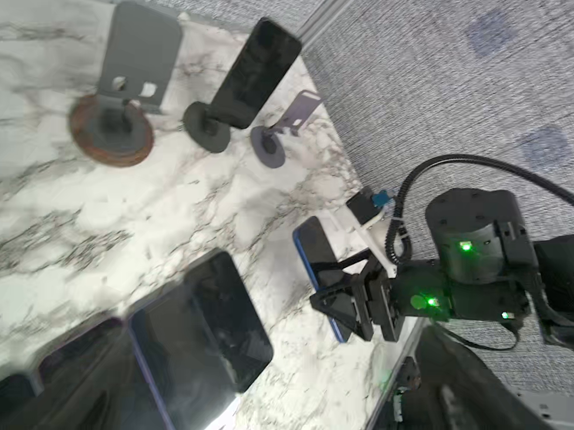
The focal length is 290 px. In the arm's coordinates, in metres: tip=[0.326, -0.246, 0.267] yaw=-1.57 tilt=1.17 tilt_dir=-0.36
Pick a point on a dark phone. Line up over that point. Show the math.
Dark phone: pixel (270, 52)
Spot straight below the gripper: (81, 369)
Error right in the image ≈ 0.079 m
Error up in the image ≈ 0.316 m
Image right, in the arm's axes = (cos(yaw), sin(yaw)) = (cos(-1.57), sin(-1.57)) = (0.001, -1.000)
Image up, in the arm's axes = (-sin(yaw), cos(yaw)) = (1.000, 0.001)
Move = error right × image right + error up × image up = 0.079 × (0.001, -1.000) + 0.316 × (1.000, 0.001) = (0.316, -0.079) m
New position = tip + move = (0.326, -0.246) + (0.316, -0.079) = (0.642, -0.325) m
Distance to move = √(0.316² + (-0.079)²) = 0.326 m
Lined up before moving (within 0.02 m)? 0.326 ≥ 0.02, so no
